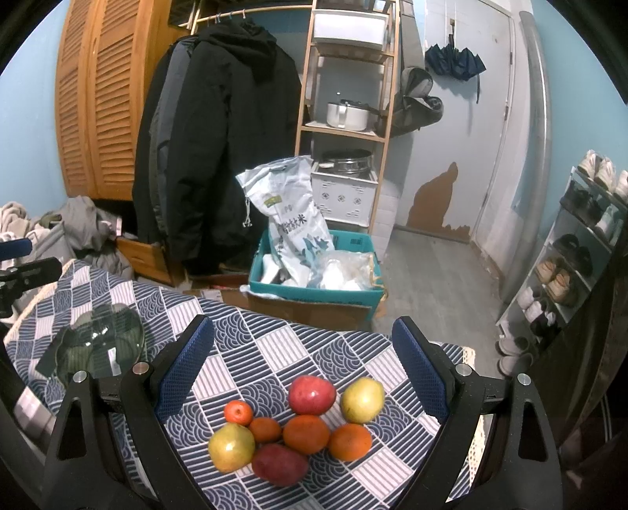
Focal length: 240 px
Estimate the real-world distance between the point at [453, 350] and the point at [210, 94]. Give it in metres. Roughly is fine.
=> Around 0.84 metres.
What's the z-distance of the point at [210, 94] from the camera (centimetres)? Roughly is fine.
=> The depth is 51 centimetres.
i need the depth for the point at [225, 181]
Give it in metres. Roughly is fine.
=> Its depth is about 0.66 metres.
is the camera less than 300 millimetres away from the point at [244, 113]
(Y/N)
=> N
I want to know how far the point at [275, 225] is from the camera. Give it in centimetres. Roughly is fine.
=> Looks like 62 centimetres.
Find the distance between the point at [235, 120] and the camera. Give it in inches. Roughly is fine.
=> Its depth is about 22 inches.
